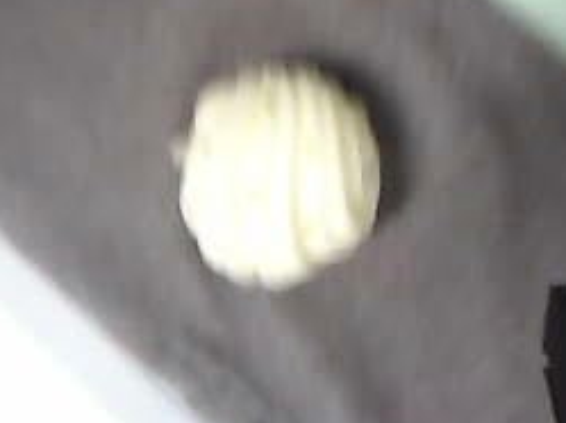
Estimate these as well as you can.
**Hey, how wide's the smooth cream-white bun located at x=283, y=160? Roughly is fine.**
5 cm

